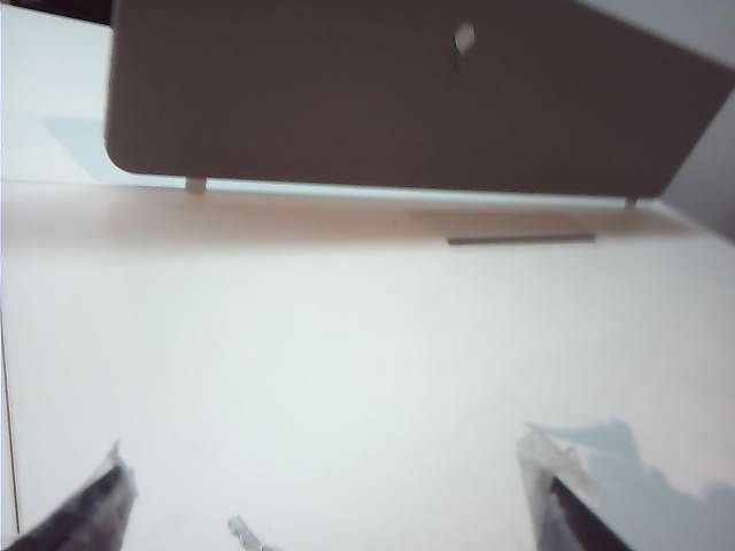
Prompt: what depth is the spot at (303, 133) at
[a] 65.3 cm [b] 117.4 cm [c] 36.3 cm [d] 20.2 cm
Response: [a] 65.3 cm

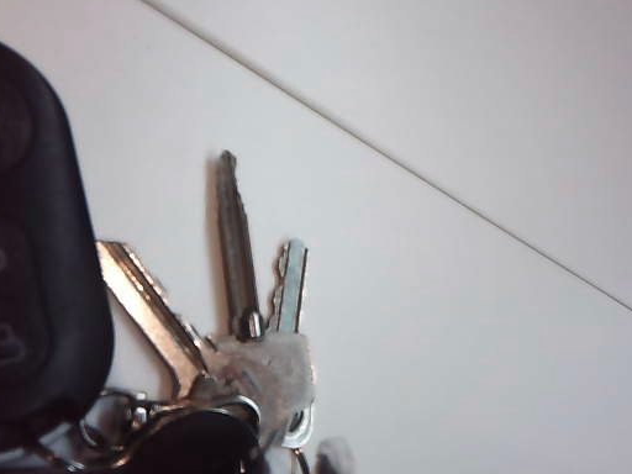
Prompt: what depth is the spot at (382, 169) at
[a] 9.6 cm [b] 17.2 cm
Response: [b] 17.2 cm

